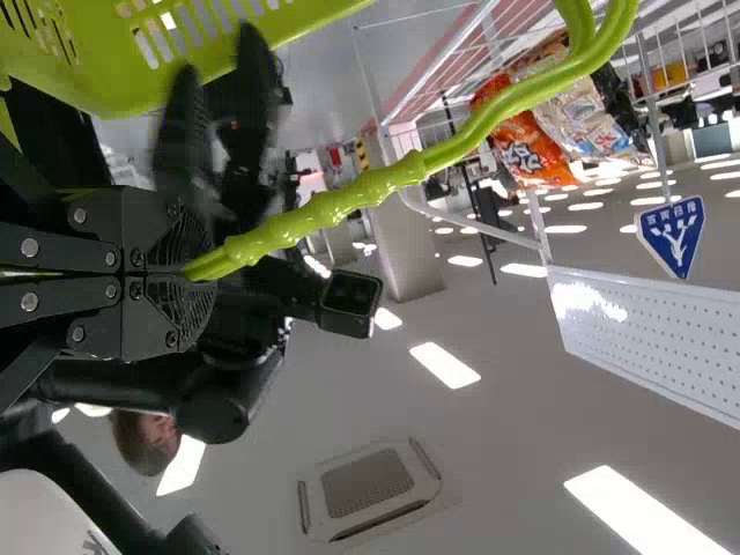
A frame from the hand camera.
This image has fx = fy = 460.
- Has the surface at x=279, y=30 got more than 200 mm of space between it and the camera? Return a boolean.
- true
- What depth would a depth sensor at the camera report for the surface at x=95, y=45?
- 347 mm
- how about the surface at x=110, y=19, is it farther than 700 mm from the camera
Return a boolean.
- false
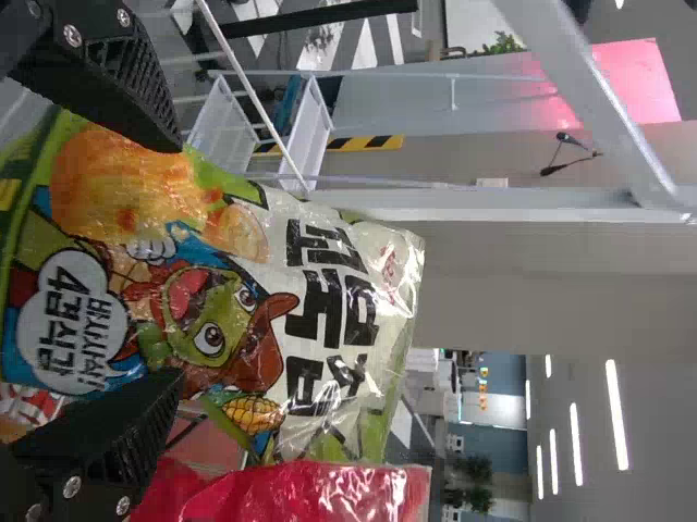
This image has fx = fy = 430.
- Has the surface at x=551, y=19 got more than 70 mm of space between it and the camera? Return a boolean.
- true
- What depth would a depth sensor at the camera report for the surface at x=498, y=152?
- 1693 mm
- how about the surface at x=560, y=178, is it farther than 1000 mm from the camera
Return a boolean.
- true
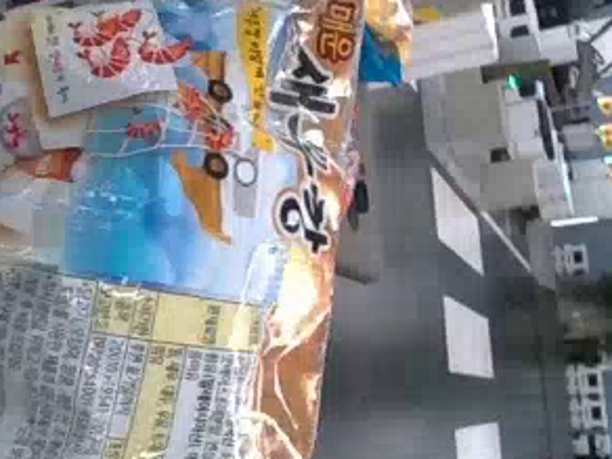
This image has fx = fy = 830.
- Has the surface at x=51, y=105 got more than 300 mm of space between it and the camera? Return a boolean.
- false
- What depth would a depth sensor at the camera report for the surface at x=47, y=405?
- 169 mm
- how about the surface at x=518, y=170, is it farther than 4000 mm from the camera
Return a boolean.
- true
